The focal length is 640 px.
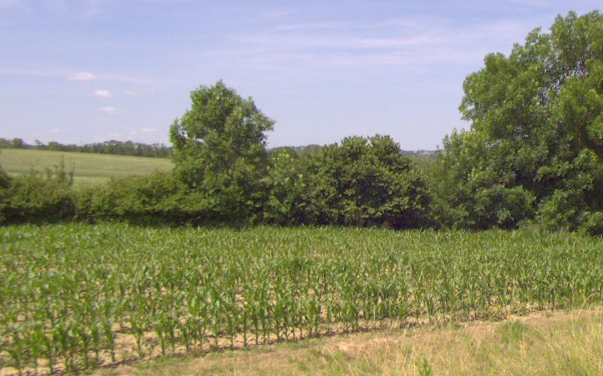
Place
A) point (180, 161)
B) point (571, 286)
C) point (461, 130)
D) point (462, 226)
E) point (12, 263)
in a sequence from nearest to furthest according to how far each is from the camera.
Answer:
point (571, 286) < point (12, 263) < point (180, 161) < point (462, 226) < point (461, 130)

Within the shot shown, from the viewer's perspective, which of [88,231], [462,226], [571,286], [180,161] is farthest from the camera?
[462,226]

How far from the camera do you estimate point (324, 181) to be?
28.7 meters

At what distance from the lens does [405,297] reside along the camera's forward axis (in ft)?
42.1

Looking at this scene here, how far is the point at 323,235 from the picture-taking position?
23.9m

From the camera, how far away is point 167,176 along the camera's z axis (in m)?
27.7

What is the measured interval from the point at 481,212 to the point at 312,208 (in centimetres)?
868

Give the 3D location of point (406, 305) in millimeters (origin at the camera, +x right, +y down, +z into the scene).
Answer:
(1932, 2091, 11676)

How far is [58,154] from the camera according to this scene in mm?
41822

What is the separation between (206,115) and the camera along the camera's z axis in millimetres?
28013

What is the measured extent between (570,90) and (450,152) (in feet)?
21.1

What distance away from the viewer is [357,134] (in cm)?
3228

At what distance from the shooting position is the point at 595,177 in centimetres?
2909

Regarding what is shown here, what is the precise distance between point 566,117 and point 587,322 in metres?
20.9

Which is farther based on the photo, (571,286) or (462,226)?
(462,226)

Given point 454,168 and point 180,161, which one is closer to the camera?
point 180,161

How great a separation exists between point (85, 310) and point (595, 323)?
8.95 metres

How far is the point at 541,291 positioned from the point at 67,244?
12.9 metres

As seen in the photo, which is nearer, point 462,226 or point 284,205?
point 284,205

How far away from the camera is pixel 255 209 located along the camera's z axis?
2840 centimetres

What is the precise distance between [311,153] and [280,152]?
2.25 m

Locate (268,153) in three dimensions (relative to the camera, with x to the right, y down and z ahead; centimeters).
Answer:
(-139, -144, 2918)

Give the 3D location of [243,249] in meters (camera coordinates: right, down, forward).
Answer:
(-1.63, 1.70, 18.95)
